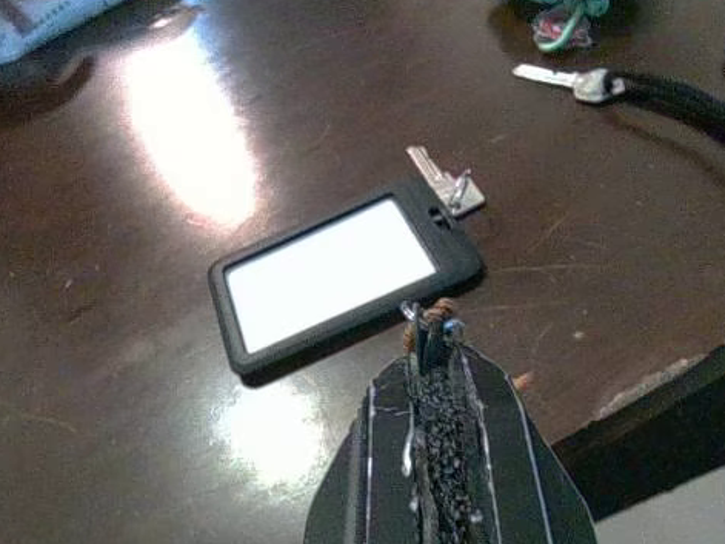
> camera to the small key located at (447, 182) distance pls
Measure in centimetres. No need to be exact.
about 27 centimetres
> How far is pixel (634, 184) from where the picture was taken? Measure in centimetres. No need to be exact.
about 24 centimetres
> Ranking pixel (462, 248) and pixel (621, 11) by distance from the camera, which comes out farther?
pixel (621, 11)
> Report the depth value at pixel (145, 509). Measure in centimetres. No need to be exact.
about 20 centimetres
